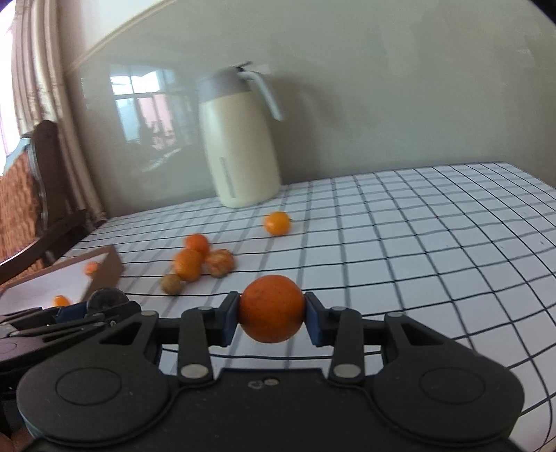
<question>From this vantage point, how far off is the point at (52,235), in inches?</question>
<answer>roughly 20.8 inches</answer>
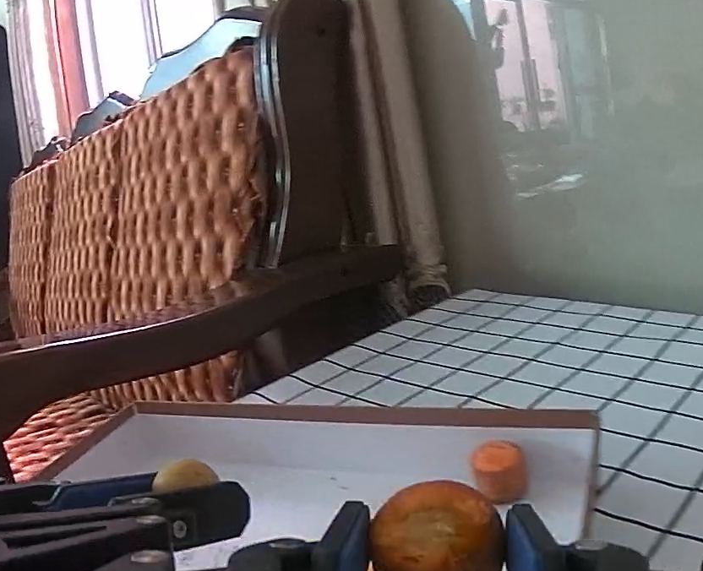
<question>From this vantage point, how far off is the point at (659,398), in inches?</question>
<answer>roughly 15.6 inches</answer>
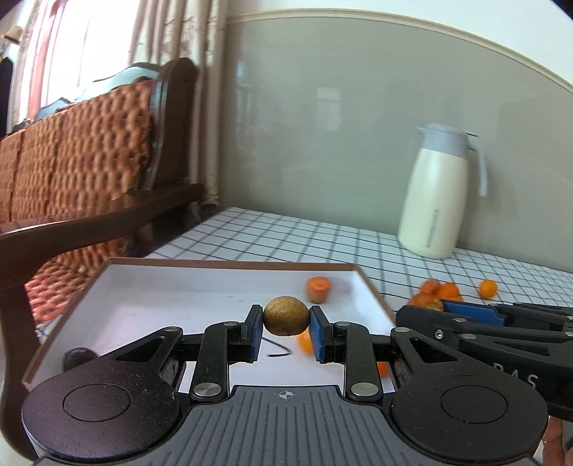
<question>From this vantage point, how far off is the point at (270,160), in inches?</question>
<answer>roughly 26.0 inches</answer>
